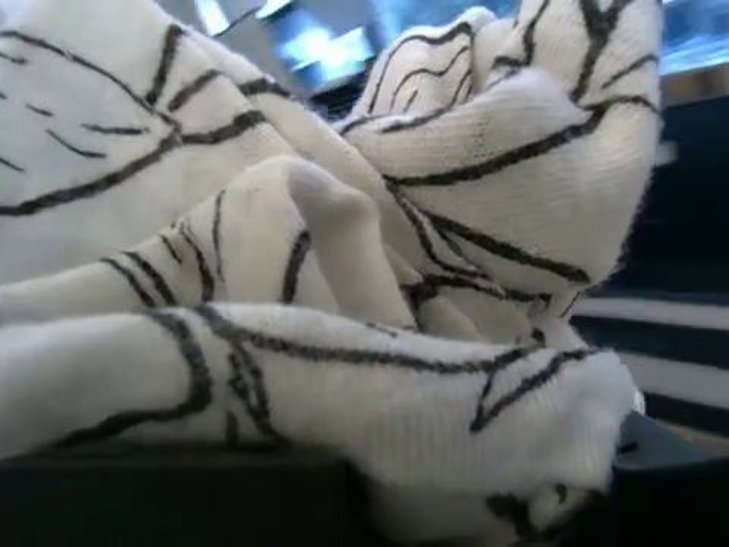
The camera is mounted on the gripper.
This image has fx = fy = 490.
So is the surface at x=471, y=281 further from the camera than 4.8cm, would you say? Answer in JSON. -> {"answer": true}
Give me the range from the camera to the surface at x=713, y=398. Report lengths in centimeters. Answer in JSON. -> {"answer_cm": 47.2}
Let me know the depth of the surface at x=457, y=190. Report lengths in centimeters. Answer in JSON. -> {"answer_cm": 8.1}
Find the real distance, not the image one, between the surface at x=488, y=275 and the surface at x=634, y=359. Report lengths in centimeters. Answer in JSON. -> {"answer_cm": 50.5}
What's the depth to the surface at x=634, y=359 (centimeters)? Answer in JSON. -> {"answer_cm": 50.4}
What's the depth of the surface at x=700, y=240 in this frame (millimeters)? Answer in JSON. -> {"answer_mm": 705}
